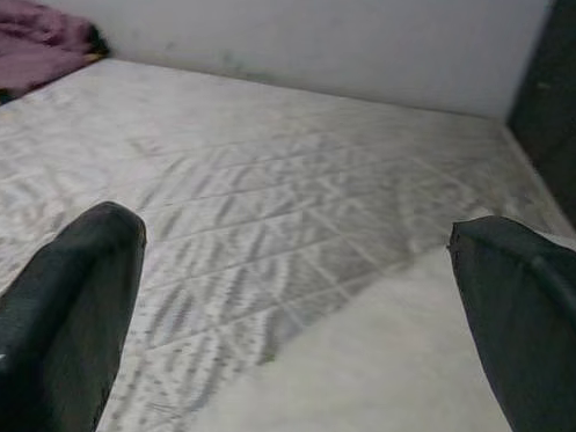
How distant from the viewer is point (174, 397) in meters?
0.500

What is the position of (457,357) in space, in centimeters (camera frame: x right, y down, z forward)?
(13.6, 11.5, 39.1)

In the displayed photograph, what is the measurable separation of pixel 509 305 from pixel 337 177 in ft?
2.900

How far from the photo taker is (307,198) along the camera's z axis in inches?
34.66

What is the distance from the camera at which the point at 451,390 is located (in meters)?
0.364

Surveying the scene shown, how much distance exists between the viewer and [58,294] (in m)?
0.063

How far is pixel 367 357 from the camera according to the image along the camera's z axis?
0.405m

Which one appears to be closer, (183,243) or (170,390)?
(170,390)

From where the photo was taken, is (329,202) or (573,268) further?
(329,202)

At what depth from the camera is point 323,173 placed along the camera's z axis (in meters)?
0.972

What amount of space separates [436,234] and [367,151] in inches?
12.43

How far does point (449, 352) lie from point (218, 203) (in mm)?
518

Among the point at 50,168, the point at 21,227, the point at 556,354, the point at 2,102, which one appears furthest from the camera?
the point at 2,102

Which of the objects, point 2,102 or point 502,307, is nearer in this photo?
point 502,307

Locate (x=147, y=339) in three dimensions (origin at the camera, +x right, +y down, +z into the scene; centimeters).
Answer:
(-16.8, 14.8, 56.0)

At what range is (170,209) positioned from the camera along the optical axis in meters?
0.795

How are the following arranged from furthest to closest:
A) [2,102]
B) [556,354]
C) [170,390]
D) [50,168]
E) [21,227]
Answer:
[2,102]
[50,168]
[21,227]
[170,390]
[556,354]

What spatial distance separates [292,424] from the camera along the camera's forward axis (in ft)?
1.174

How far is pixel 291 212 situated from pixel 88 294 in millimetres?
767

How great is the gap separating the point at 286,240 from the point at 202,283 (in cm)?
16.9

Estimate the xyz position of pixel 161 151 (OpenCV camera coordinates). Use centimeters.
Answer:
(-26.2, -13.4, 96.7)

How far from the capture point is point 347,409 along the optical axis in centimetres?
36.1

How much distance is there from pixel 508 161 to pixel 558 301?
3.789 ft
